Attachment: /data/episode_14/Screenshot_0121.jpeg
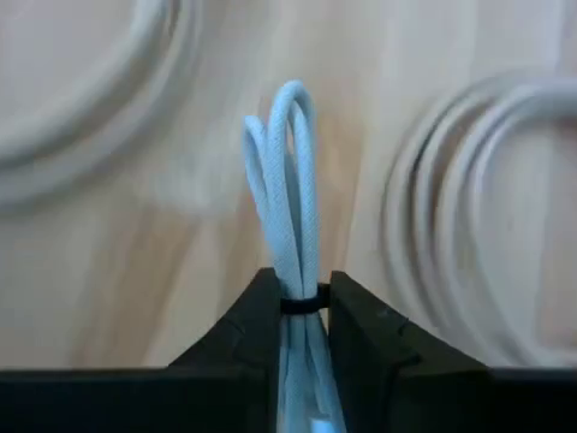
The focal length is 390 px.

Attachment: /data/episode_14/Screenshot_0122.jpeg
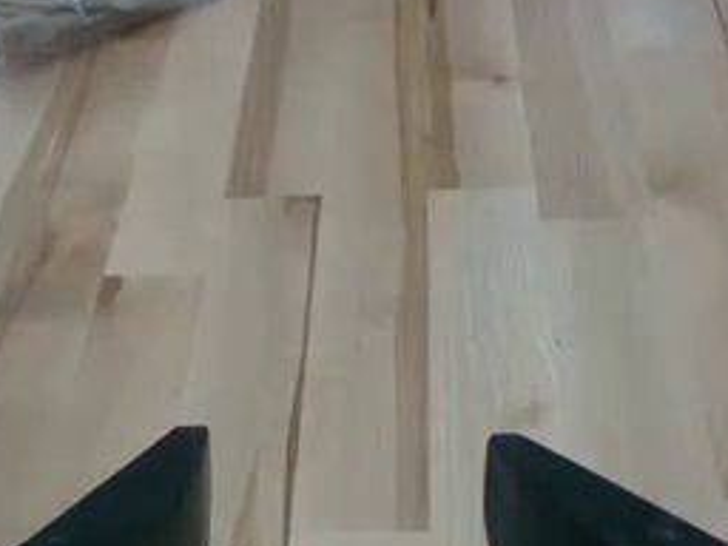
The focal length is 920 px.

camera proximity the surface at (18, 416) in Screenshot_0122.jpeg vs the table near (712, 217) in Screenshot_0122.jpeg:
The surface at (18, 416) in Screenshot_0122.jpeg.
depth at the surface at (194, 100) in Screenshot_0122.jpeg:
45.3 cm.
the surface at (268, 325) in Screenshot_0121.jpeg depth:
7.3 cm.
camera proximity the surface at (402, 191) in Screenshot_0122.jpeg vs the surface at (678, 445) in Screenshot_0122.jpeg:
The surface at (678, 445) in Screenshot_0122.jpeg.
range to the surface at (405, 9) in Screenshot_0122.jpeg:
49.7 cm.
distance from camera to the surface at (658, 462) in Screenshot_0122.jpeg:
30.4 cm.
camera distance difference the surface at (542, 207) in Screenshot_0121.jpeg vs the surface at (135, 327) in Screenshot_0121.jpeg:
7.0 cm.
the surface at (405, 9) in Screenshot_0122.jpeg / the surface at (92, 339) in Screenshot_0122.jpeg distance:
25.4 cm.
